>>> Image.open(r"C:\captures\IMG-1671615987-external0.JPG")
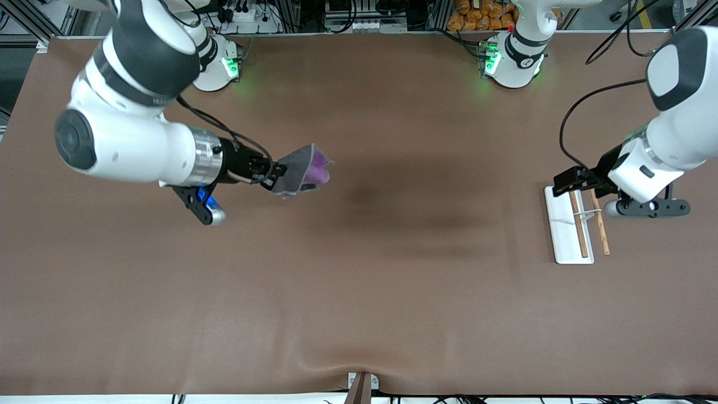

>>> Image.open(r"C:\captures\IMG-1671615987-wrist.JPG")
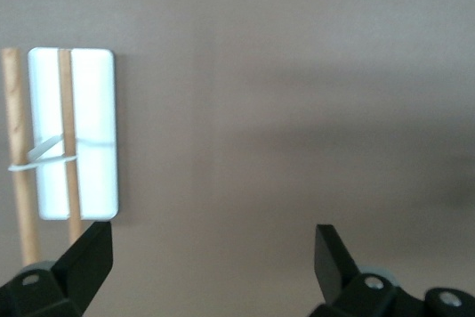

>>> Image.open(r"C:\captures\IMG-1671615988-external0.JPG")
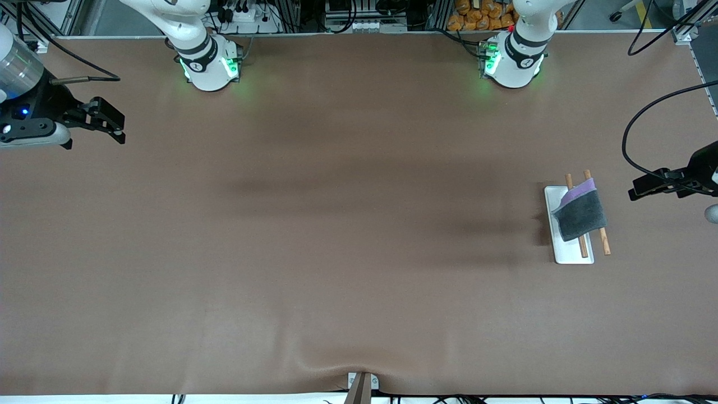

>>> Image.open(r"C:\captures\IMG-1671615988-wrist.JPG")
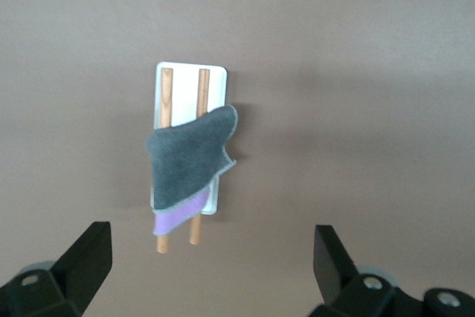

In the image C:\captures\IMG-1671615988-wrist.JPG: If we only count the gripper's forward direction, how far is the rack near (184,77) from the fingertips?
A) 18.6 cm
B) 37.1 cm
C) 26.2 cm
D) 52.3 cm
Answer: B
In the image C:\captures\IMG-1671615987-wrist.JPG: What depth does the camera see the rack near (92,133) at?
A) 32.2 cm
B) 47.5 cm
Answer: B
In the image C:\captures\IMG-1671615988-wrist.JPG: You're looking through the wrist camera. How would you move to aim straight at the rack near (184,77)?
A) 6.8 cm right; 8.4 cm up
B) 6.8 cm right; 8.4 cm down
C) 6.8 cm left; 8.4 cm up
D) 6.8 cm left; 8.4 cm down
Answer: C
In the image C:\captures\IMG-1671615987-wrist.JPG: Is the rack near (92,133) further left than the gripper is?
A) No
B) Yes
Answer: B
